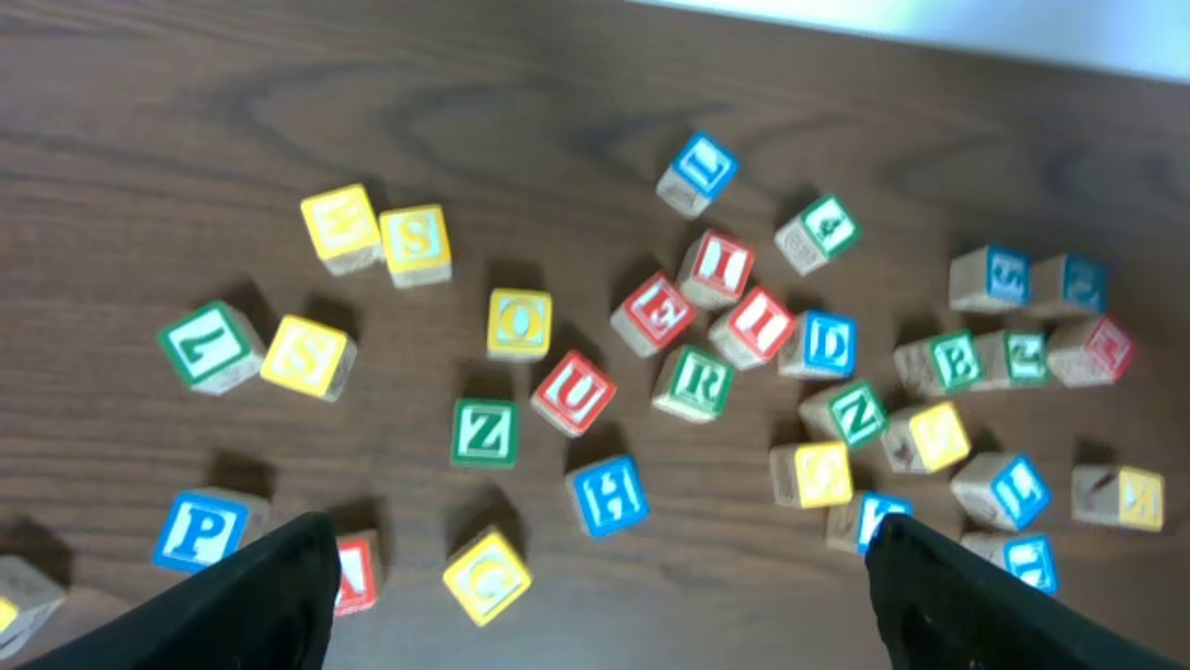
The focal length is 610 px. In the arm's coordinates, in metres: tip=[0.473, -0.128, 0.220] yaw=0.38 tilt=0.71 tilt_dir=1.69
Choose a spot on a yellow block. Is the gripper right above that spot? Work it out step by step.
Yellow block: at (307, 347)
Where the gripper would land: (498, 496)
Gap right in the picture: about -0.092 m
Gap up in the picture: about 0.066 m
Picture right, in the arm's axes = (cos(yaw), sin(yaw)) = (cos(0.38), sin(0.38)) = (0.929, 0.371)
Picture up, in the arm's axes = (-sin(yaw), cos(yaw)) = (-0.371, 0.929)
Move = gap right * picture right + gap up * picture up = -0.092 * (0.929, 0.371) + 0.066 * (-0.371, 0.929) = (-0.110, 0.027) m
New position = tip + move = (0.473, -0.128) + (-0.110, 0.027) = (0.363, -0.101) m
Length of the move = sqrt((-0.110)^2 + 0.027^2) = 0.113 m
Lined up (within 0.02 m)? 0.113 >= 0.02, so no
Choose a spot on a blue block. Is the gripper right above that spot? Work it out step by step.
Blue block: at (608, 492)
Where the gripper would land: (498, 496)
Gap right in the picture: about 0.050 m
Gap up in the picture: about 0.004 m
Picture right, in the arm's axes = (cos(yaw), sin(yaw)) = (cos(0.38), sin(0.38)) = (0.929, 0.371)
Picture up, in the arm's axes = (-sin(yaw), cos(yaw)) = (-0.371, 0.929)
Move = gap right * picture right + gap up * picture up = 0.050 * (0.929, 0.371) + 0.004 * (-0.371, 0.929) = (0.045, 0.022) m
New position = tip + move = (0.473, -0.128) + (0.045, 0.022) = (0.518, -0.106) m
Length of the move = sqrt(0.045^2 + 0.022^2) = 0.050 m
Lined up (within 0.02 m)? 0.050 >= 0.02, so no
